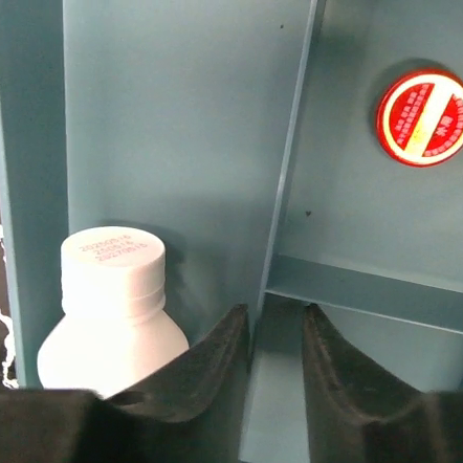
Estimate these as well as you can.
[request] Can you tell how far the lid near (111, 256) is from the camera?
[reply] 5 inches
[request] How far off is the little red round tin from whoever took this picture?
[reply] 5 inches
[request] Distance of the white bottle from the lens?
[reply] 5 inches
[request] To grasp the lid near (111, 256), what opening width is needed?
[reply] 1 inch
